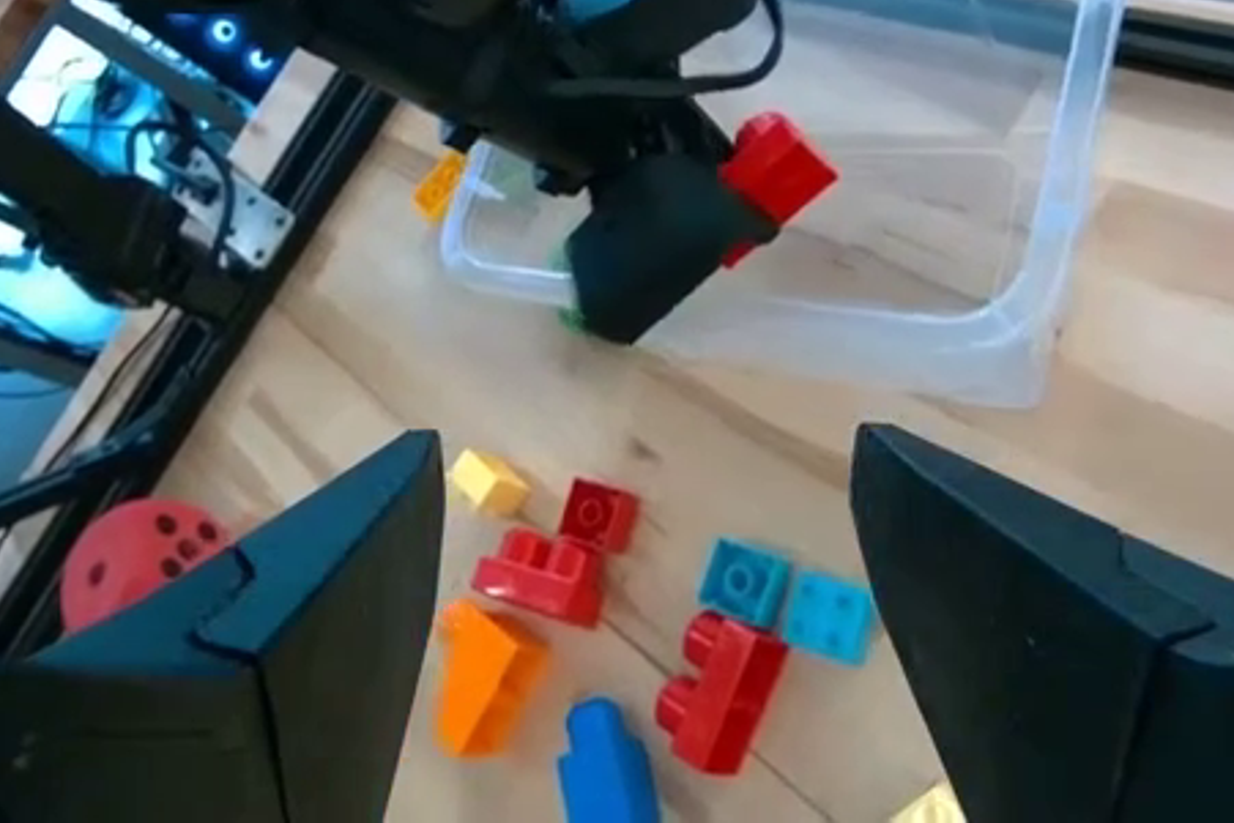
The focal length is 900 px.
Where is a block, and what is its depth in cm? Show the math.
Position in the image: (745, 575)
Edges: (706, 571), (781, 596)
Size in the image = sqrt((781 - 706)**2 + (596 - 571)**2) = 79 px
Physical size ~ 3.7 cm
Distance from the camera = focal length * physical size / size in the image = 900 * 3.7 / 79 = 42.2 cm
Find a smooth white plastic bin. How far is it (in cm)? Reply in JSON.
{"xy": [972, 203], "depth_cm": 43.2}
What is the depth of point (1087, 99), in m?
0.289
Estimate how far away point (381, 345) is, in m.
0.627
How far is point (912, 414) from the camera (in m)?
0.413
